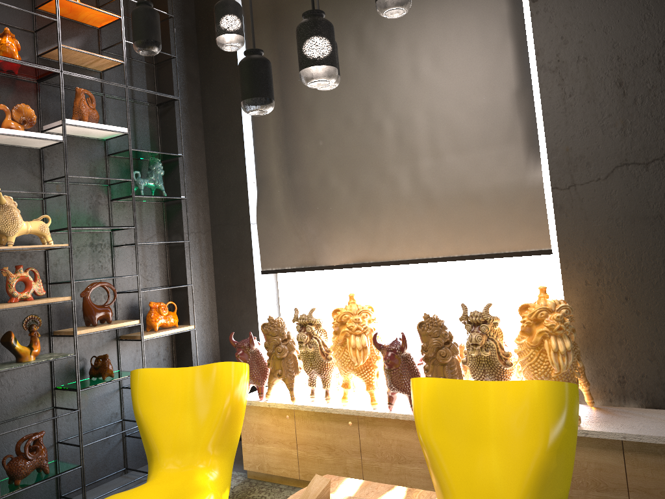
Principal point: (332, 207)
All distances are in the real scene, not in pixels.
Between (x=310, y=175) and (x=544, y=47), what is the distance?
1.81 metres

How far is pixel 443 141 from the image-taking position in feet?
12.0

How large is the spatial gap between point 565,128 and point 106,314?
3.08m

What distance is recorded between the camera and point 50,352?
3.70 m

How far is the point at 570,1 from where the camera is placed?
306 cm

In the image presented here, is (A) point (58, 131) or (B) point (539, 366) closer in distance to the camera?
(B) point (539, 366)

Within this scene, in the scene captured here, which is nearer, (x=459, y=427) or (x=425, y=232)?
(x=459, y=427)

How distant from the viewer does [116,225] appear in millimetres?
4229

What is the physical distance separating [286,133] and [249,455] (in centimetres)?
226

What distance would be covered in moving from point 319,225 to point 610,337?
2014mm

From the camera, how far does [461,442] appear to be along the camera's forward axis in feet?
7.25

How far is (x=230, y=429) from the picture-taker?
304cm

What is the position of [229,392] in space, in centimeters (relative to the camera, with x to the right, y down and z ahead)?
(-54, 97, 304)

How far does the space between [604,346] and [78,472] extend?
10.9ft

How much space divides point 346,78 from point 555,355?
7.69 ft

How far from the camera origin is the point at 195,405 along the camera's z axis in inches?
121

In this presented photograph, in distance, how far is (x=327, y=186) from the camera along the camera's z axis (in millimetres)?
4122

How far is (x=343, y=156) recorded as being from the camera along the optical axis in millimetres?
4069

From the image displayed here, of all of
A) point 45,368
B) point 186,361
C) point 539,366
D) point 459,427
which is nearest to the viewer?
point 459,427

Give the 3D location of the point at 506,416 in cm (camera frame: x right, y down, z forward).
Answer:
(66, 79, 217)

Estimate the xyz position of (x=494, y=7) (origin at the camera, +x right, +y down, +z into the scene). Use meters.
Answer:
(0.99, -1.22, 3.50)

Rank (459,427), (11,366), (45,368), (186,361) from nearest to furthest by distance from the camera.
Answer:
(459,427), (11,366), (45,368), (186,361)

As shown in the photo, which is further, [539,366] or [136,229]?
[136,229]
